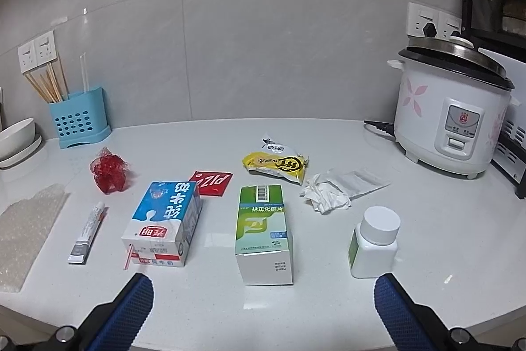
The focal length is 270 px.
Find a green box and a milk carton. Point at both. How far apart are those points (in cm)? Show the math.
Green box: pixel (264, 235), depth ≈ 24.7 cm
Milk carton: pixel (164, 224), depth ≈ 27.5 cm
Difference across the image ≈ 10.7 cm
Depth difference = 27.5 − 24.7 = 2.8 cm
Distance = √(difference across the image² + depth difference²) = √(10.7² + 2.8²) = 11.1 cm
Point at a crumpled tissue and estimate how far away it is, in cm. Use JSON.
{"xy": [326, 197], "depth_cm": 35.0}
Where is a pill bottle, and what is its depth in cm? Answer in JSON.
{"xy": [375, 243], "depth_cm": 23.4}
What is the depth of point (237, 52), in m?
0.537
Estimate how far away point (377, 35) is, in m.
0.501
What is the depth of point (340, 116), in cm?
62.7
